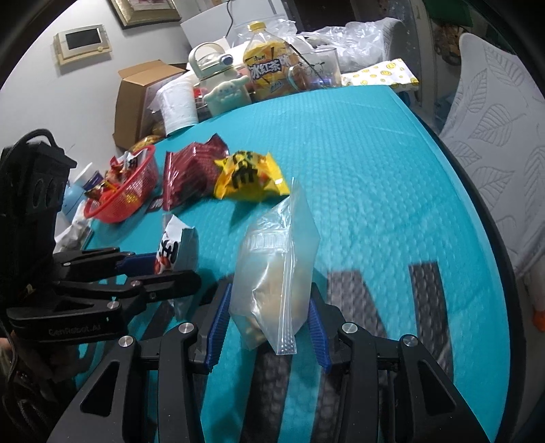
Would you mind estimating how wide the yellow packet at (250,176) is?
6.2 centimetres
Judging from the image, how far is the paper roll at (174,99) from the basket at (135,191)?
26.0 centimetres
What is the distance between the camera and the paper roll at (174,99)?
37.1 centimetres
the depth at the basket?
26.8 centimetres
